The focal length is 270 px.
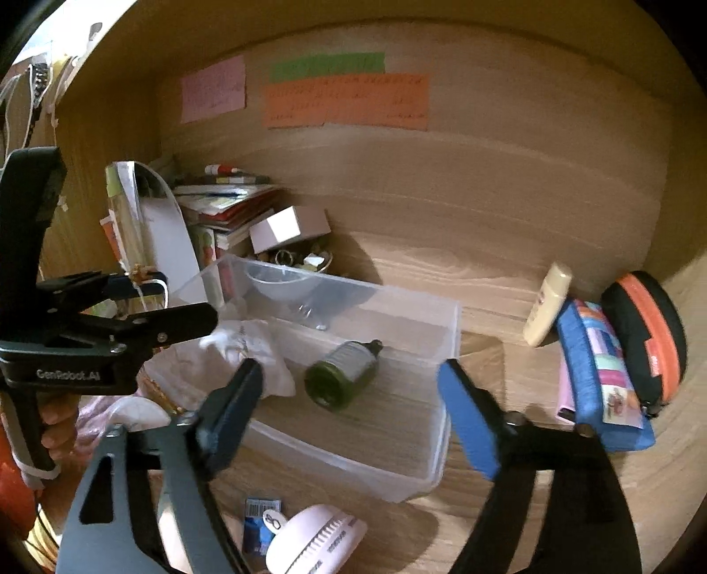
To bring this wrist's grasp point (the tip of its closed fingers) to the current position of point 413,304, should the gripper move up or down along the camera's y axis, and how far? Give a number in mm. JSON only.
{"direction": "up", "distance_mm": 27}

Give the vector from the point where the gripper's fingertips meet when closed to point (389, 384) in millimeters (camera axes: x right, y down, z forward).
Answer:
(37, 49, 116)

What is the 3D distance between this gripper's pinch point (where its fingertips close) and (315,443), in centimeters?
11.2

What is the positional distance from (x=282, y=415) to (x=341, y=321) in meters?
0.117

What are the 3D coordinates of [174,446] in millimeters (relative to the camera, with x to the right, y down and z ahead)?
(-48, 42, 56)

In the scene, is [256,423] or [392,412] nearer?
[256,423]

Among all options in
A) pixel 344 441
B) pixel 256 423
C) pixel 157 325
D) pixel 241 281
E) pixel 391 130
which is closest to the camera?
pixel 157 325

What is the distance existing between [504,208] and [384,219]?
5.66 inches

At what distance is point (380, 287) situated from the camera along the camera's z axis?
24.3 cm

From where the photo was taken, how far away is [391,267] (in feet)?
1.140

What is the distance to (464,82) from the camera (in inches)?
7.71

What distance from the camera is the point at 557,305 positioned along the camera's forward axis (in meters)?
0.228

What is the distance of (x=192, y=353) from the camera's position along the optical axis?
176 mm

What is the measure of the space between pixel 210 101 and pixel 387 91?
269mm

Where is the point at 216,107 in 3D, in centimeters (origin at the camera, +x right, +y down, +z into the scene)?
(-19.7, -27.6, 30.0)

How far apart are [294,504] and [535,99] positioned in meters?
0.418

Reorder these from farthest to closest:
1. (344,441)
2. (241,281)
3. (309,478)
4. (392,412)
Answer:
(241,281) → (392,412) → (344,441) → (309,478)

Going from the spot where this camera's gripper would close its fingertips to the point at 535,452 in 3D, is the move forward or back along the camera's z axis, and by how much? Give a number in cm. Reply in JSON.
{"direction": "back", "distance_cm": 7.5}

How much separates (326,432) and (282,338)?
0.124 m

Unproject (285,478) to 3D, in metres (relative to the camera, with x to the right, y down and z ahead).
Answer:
(-0.048, 0.140, 0.168)

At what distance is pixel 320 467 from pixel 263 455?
72 millimetres

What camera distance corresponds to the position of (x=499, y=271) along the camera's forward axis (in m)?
0.294

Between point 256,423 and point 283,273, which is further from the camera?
point 283,273

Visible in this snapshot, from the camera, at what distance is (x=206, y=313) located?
0.135 meters

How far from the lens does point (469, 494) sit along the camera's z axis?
15.0 cm

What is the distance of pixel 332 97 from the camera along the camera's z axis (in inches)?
9.96
